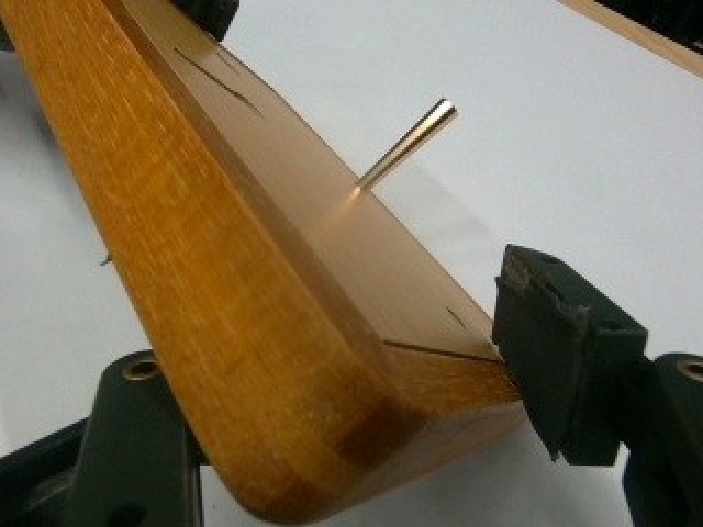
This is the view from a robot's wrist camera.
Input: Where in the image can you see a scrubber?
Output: scrubber not visible
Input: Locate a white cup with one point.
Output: no white cup in view
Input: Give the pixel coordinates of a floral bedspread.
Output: no floral bedspread in this image
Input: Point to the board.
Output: (240, 253)
